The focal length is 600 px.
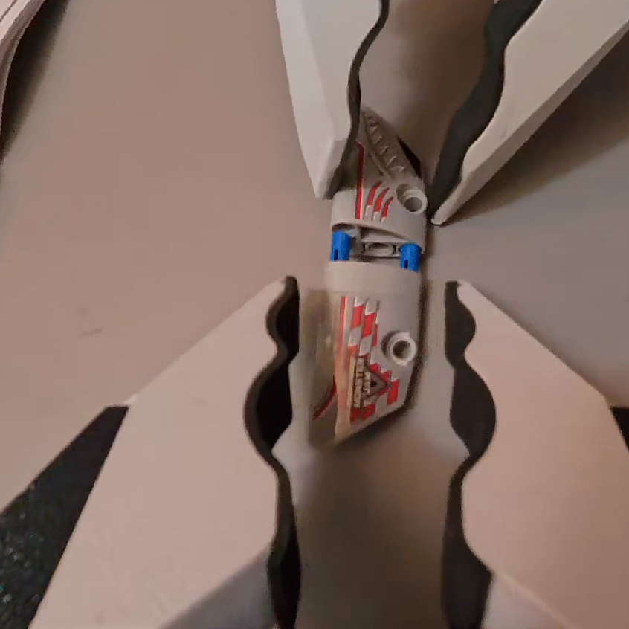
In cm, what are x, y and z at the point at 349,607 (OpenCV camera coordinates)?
(0.9, 6.9, 13.5)

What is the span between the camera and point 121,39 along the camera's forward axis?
8.30 inches

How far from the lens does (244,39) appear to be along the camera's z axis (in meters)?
0.198

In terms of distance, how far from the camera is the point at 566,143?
6.25 inches

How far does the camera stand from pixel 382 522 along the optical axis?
0.140 metres

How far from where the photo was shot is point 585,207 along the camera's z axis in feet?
0.498

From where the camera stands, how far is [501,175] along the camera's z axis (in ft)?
0.527

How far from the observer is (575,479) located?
0.253 ft

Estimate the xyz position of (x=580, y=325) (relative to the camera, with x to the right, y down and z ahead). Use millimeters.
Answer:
(67, 3, 142)

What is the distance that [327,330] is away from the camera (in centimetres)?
14.4

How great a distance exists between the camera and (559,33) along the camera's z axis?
11.6cm
